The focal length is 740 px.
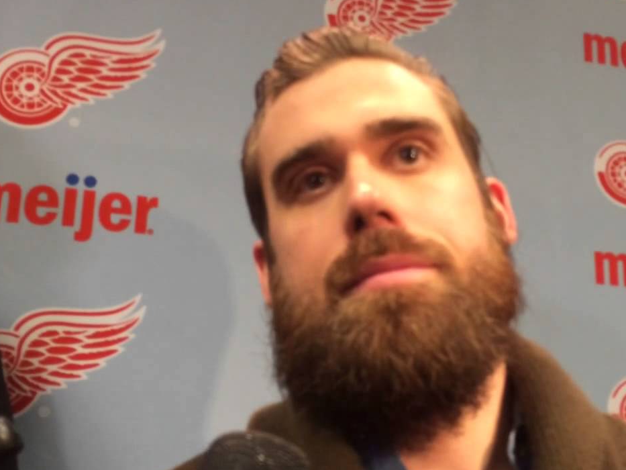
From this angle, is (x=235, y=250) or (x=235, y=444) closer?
(x=235, y=444)

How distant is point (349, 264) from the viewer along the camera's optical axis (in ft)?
1.97

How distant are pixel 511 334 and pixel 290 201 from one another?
239mm

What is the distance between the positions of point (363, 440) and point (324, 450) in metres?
0.04

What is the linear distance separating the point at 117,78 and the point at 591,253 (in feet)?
2.32

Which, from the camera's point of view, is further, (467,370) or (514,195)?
(514,195)

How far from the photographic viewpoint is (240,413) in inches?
36.8

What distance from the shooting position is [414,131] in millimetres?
664

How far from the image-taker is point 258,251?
2.53ft

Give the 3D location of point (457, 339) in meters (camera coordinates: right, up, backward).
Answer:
(0.12, -0.08, -0.60)

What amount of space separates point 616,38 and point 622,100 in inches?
4.2

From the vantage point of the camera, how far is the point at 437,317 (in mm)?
584

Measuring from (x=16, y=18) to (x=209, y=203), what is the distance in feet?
1.20

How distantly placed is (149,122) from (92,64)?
112 millimetres

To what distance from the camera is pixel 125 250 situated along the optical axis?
3.17 feet

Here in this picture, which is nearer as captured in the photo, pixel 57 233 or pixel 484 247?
pixel 484 247

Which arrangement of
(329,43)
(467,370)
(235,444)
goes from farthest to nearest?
(329,43), (467,370), (235,444)

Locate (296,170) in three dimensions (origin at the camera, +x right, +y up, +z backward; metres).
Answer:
(-0.02, 0.06, -0.68)

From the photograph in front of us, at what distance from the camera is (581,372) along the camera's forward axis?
99 cm

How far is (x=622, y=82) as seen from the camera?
3.71 ft

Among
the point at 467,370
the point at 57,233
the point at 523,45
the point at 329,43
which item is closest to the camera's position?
the point at 467,370

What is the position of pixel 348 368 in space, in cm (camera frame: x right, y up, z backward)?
(3, -11, -60)

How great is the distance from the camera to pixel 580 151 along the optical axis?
1.09 meters
